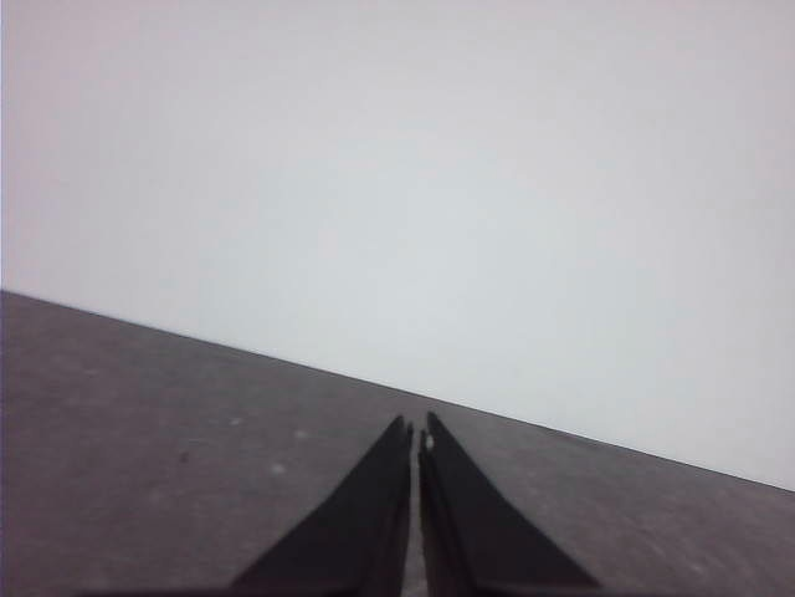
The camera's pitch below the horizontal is 11°.
